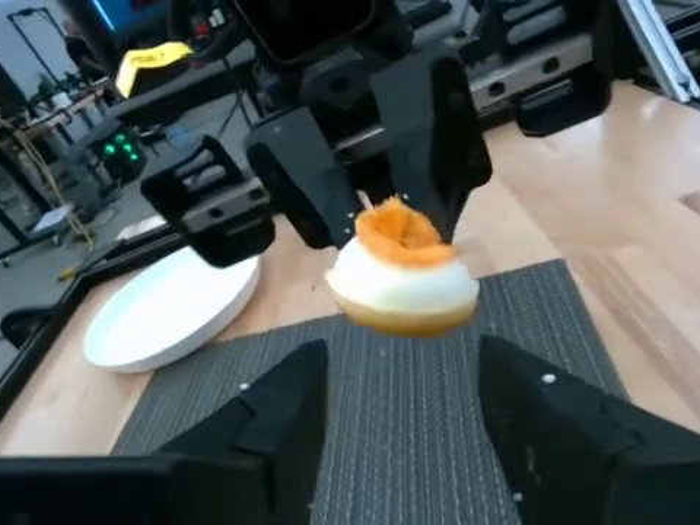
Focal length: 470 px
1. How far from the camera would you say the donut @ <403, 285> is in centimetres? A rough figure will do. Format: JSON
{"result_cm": 10}
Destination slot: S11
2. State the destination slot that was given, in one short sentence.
The destination slot is S11.
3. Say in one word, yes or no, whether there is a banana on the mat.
No
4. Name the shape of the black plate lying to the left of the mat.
The plate to the left of the mat is white rather than black, and it is round.
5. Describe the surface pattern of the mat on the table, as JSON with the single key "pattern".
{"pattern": "ribbed stripes"}
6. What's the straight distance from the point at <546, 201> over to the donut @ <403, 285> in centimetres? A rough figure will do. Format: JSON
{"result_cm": 35}
